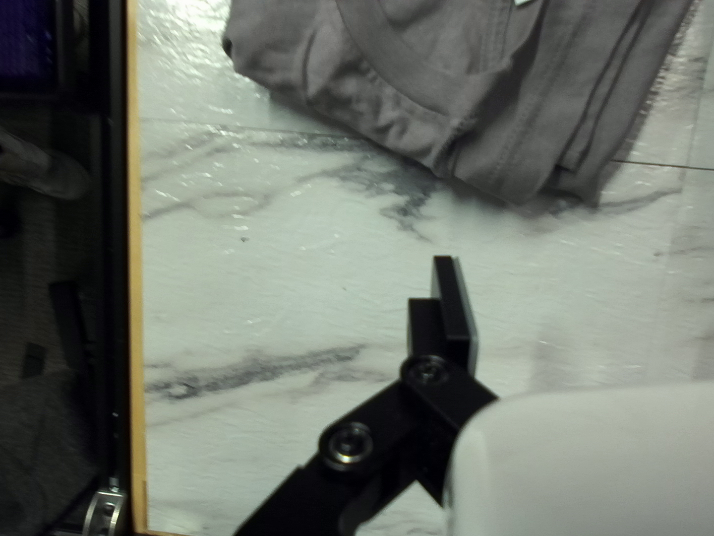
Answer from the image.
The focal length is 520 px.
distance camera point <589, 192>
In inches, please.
Its depth is about 10.7 in.
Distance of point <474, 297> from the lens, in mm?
It's 302 mm away.
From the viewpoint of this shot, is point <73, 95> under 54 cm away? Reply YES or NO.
YES
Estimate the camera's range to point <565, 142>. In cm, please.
It's roughly 25.0 cm from the lens.
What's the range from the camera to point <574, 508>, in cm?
Depth: 6.3 cm.
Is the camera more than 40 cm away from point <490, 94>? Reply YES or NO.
NO
